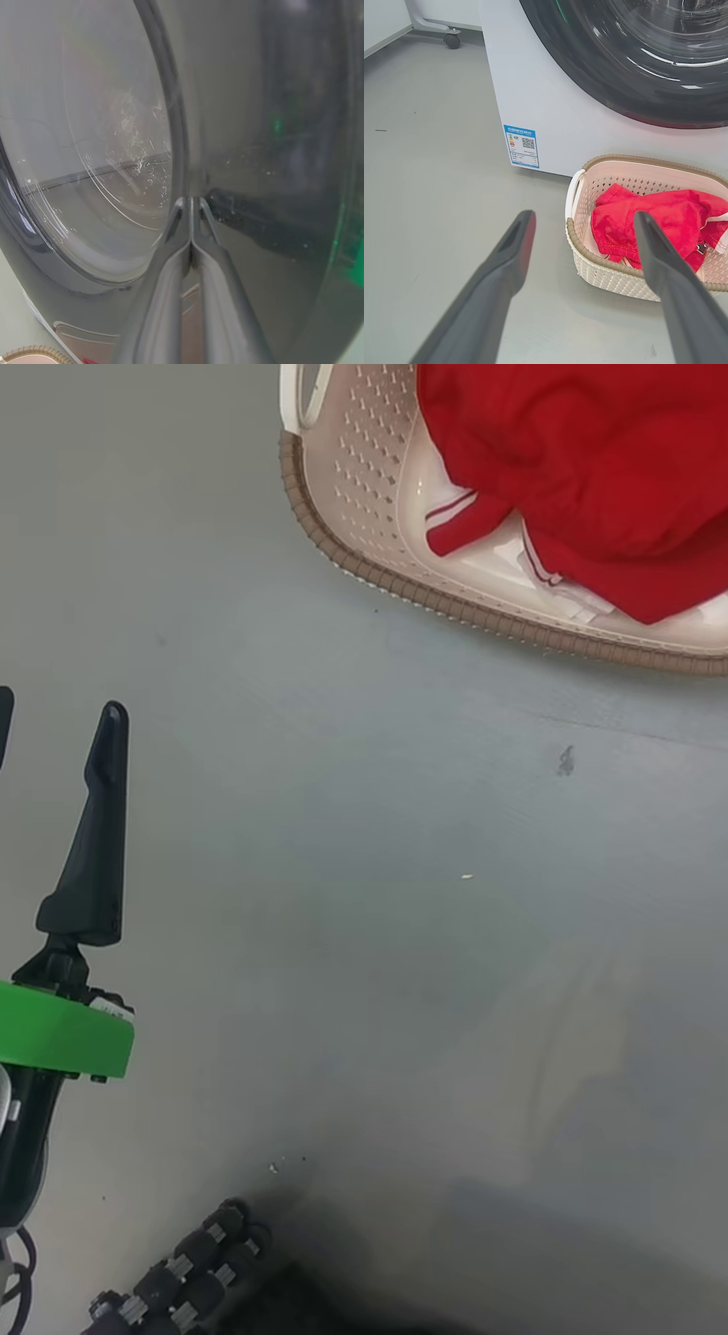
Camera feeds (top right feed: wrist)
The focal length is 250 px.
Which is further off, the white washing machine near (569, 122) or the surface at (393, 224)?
surface at (393, 224)

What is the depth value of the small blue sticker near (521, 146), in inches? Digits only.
21.3

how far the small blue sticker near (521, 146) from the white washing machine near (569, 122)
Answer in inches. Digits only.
5.1

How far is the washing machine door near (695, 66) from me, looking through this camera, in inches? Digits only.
12.2

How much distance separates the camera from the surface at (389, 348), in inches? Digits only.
15.0

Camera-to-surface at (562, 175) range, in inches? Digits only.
23.9

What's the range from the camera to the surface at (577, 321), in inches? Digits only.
15.2

